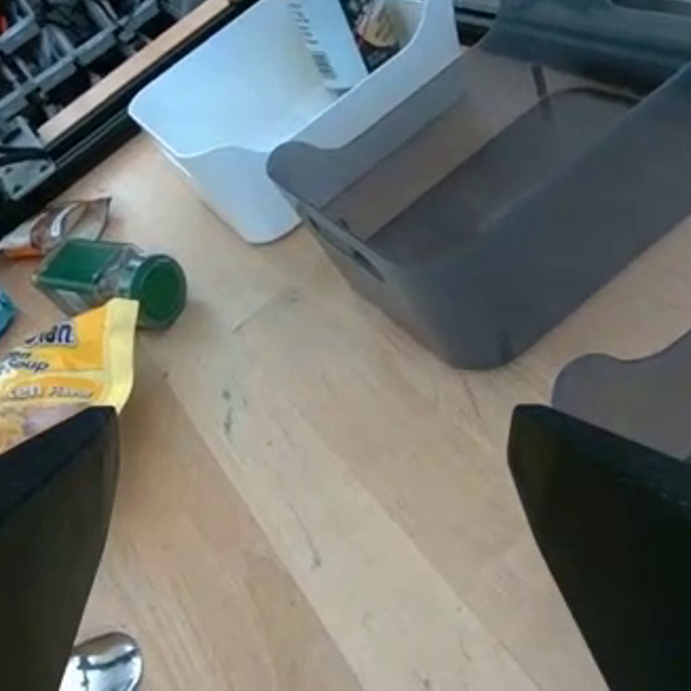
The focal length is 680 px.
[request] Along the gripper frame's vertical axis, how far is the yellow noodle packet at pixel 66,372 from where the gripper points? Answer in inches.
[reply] Down: 4.2 inches.
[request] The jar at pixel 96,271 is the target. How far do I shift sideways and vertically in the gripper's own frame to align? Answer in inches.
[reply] Left: 4.1 inches / down: 2.7 inches.
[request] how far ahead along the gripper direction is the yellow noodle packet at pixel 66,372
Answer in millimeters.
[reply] 245 millimeters.
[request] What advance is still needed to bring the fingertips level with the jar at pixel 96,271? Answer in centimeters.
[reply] 31.2 centimeters.
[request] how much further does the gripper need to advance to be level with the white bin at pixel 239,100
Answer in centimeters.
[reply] 43.2 centimeters.
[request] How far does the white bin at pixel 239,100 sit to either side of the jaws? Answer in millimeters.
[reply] Left: 16 millimeters.
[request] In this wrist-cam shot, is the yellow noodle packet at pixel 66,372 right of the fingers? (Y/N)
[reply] N.
